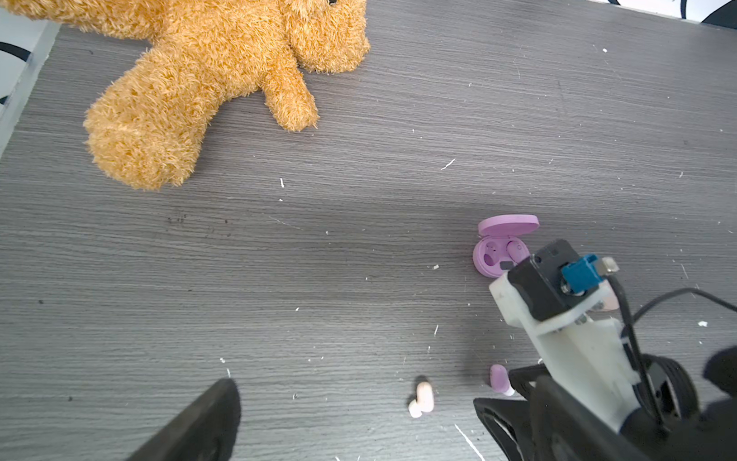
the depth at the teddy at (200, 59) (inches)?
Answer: Approximately 10.8 inches
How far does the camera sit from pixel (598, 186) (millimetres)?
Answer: Approximately 375 millimetres
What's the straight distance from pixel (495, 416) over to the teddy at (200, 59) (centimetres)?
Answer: Approximately 36.5 centimetres
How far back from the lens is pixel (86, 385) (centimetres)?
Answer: Approximately 24.8 centimetres
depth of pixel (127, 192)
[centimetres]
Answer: Approximately 29.7 centimetres
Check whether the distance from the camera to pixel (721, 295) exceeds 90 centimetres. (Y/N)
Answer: N
